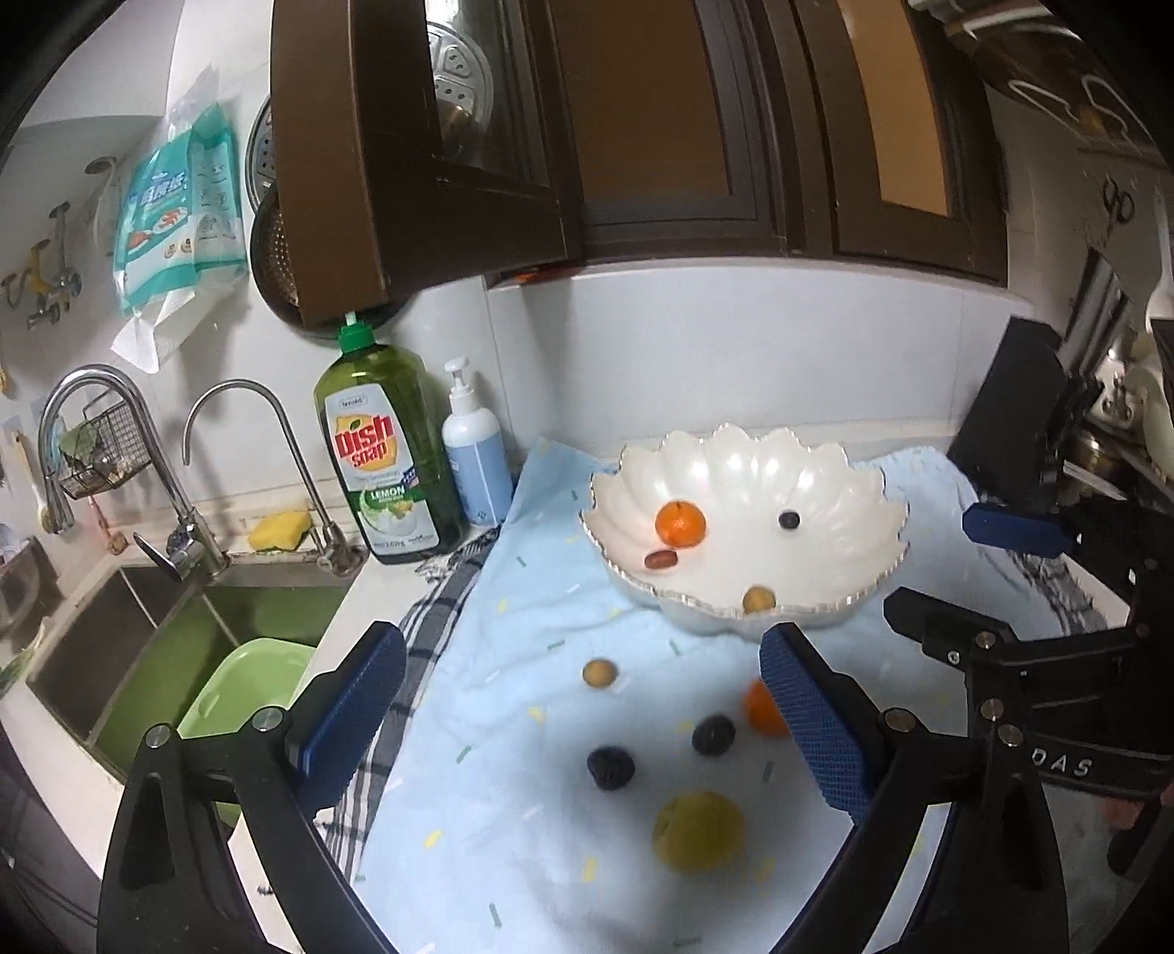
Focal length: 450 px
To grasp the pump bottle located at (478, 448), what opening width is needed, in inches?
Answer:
approximately 2.3 inches
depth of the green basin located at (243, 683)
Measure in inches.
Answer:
approximately 19.6 inches
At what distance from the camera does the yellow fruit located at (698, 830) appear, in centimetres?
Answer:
approximately 16.7 centimetres
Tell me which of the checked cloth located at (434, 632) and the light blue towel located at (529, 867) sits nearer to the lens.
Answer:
the light blue towel
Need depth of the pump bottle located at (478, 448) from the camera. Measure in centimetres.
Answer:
approximately 43.5 centimetres
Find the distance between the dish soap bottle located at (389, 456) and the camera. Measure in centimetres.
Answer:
approximately 39.4 centimetres
